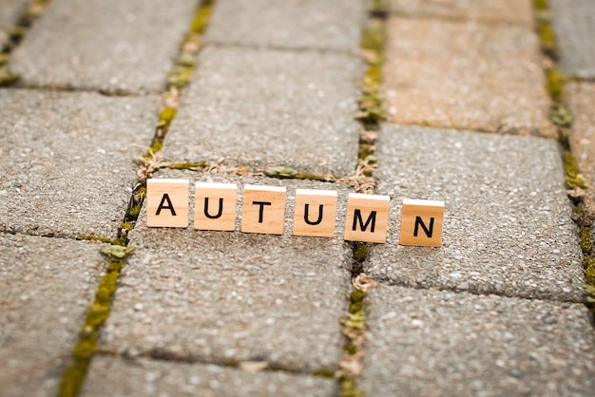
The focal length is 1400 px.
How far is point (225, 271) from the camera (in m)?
0.596
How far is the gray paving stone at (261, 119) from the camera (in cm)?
73.2
